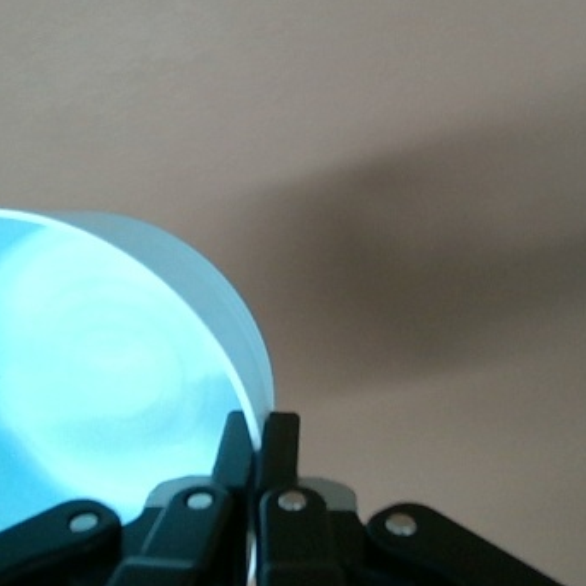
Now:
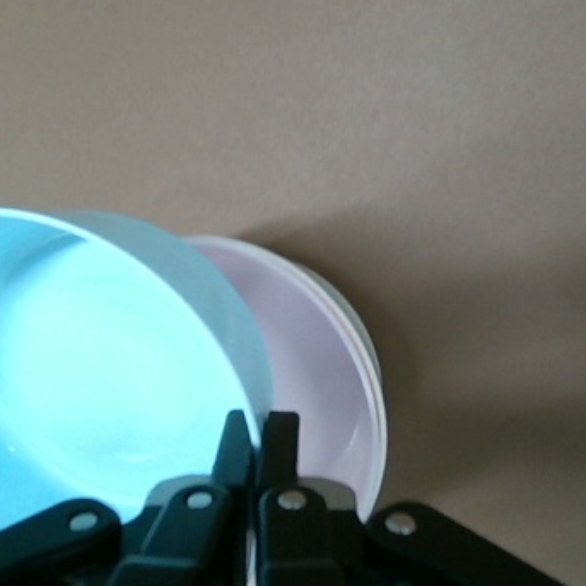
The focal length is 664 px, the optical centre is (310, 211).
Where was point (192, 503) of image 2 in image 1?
on the gripper
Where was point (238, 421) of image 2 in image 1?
on the gripper
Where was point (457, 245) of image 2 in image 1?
out of view
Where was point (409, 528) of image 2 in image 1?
on the gripper
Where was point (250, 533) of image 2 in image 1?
on the gripper
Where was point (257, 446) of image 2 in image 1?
on the gripper
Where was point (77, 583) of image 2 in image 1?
on the gripper
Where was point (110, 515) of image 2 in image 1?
on the gripper
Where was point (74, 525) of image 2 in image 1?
on the gripper
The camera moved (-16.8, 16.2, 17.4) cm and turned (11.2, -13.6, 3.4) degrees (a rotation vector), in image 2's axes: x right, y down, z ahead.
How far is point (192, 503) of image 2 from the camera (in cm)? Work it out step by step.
Same point in image 1: it moves with the camera, so can't triangulate
Depth by eye ≈ 11.6 cm
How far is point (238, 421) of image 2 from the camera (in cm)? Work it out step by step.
Same point in image 1: it moves with the camera, so can't triangulate
Depth by eye ≈ 14.9 cm
